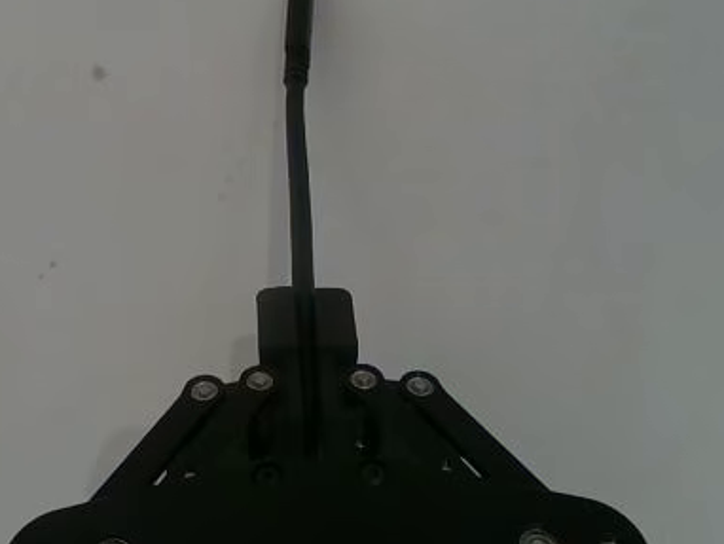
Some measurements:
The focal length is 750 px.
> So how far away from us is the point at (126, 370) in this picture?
About 20.6cm.
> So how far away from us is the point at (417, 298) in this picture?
About 20.0cm.
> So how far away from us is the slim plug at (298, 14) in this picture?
About 20.6cm.
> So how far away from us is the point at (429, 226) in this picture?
About 20.3cm.
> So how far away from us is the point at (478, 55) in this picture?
About 21.1cm.
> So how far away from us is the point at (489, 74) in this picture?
About 20.9cm.
